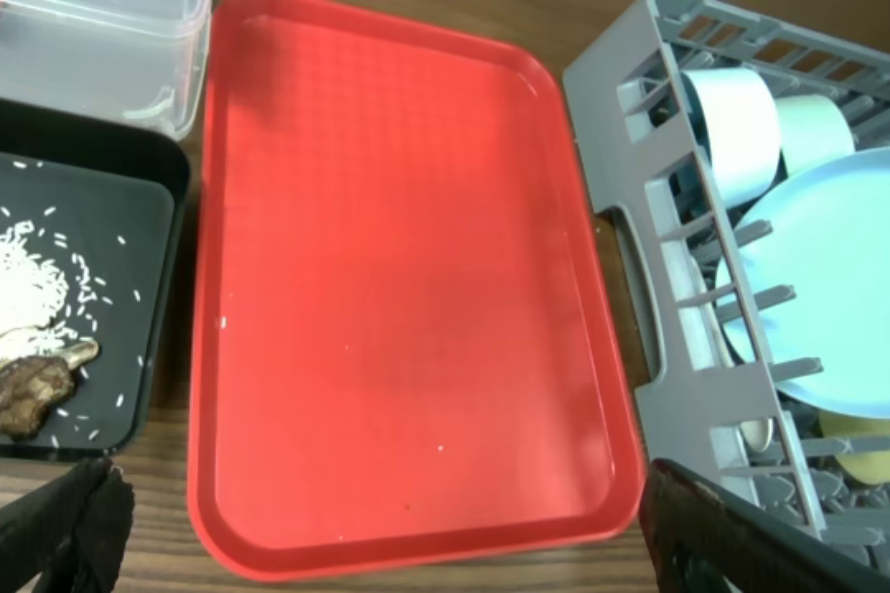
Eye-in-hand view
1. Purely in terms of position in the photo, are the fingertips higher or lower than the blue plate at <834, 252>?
In the photo, the fingertips appear lower than the blue plate at <834, 252>.
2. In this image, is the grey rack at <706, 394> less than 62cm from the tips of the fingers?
Yes.
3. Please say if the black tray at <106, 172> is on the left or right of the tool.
Should be left.
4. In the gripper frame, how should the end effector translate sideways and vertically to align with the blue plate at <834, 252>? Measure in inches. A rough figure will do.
Move 13in to the right and 3in down.
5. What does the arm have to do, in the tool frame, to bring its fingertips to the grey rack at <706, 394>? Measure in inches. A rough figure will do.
The gripper should go 9in to the right, 6in down and 9in forward.
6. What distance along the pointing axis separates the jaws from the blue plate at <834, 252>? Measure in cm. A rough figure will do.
About 29cm along the axis.
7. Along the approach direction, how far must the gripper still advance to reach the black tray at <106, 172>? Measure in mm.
258mm more.
